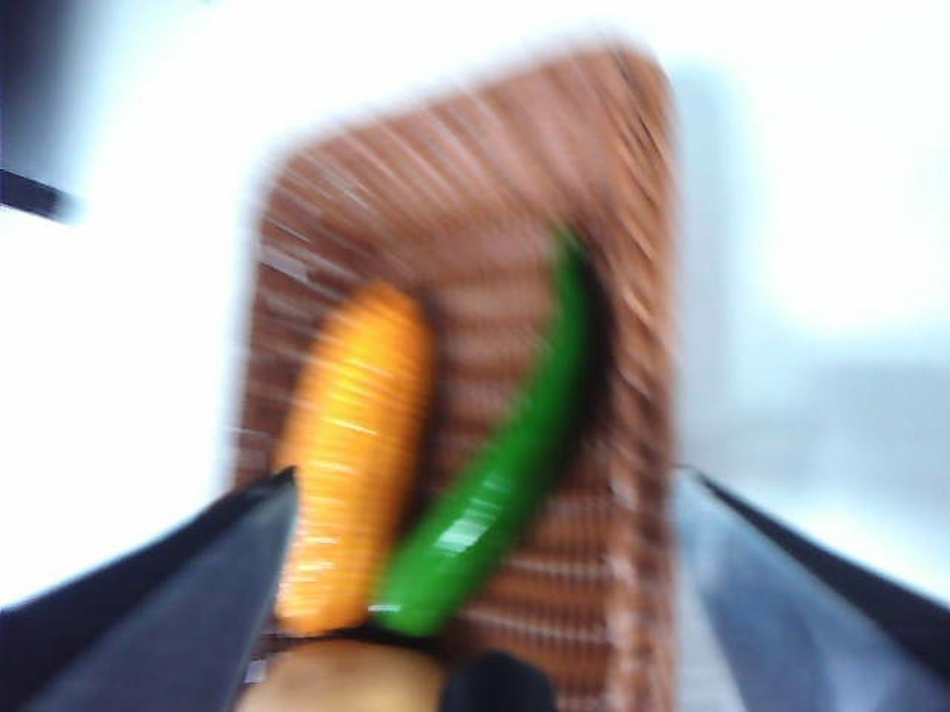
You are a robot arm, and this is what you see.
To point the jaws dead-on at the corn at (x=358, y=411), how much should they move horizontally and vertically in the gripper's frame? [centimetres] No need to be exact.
Left by 5 centimetres; down by 4 centimetres.

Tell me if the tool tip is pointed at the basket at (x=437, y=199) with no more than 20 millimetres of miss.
No.

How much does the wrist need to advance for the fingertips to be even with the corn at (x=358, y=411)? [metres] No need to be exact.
0.13 metres.

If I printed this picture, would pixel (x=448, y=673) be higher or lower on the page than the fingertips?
Lower.

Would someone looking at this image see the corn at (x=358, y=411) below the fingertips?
No.

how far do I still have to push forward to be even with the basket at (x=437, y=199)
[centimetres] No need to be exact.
19 centimetres.

